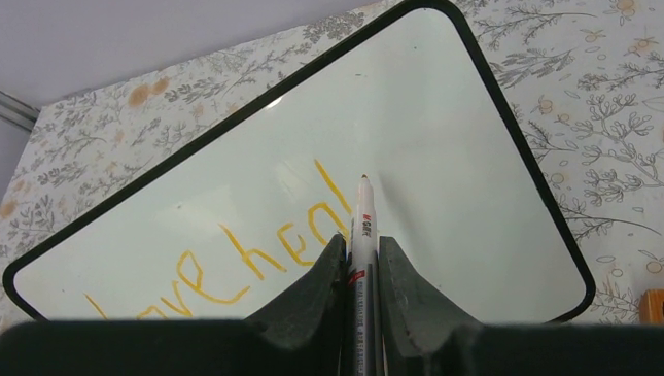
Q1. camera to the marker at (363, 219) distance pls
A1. 168 mm

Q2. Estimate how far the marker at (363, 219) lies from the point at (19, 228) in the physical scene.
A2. 660 mm

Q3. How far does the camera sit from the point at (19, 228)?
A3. 652 mm

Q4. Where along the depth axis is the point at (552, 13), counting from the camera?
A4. 395 mm

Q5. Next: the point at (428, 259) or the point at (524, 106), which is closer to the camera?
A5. the point at (428, 259)

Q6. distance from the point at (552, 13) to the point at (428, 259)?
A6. 289 mm

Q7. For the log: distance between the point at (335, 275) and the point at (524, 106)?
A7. 322 mm

